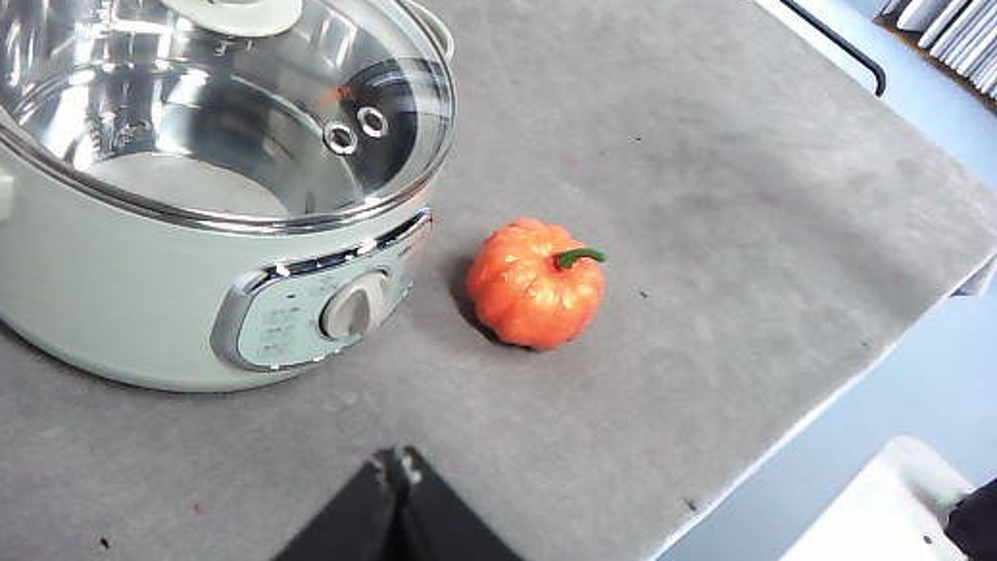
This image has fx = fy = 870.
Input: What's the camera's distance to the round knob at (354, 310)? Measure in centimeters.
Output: 39.7 cm
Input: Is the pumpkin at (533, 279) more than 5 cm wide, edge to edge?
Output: yes
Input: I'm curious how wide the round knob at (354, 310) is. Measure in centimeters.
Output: 3.7 cm
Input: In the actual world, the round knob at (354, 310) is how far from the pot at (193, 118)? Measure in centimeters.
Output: 19.6 cm
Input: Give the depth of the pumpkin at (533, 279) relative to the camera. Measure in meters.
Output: 0.507 m
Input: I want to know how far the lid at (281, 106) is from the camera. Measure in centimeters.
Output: 50.9 cm
